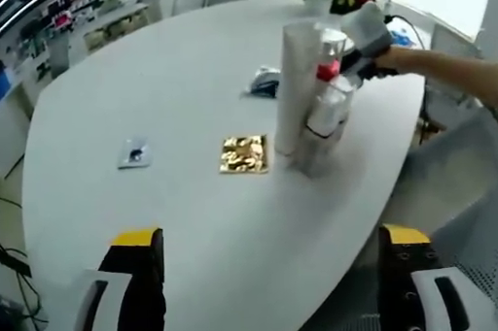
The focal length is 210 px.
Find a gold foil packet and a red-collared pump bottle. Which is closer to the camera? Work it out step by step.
Gold foil packet: pixel (244, 153), depth: about 28.5 cm
Red-collared pump bottle: pixel (327, 70), depth: about 20.0 cm
Comparison: 20.0 < 28.5
Closer: red-collared pump bottle
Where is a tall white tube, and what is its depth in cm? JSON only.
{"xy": [290, 87], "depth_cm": 17.2}
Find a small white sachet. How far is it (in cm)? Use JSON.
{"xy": [133, 153], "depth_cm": 28.0}
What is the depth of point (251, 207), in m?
0.234
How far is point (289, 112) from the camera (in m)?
0.195
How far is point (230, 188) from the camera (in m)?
0.249
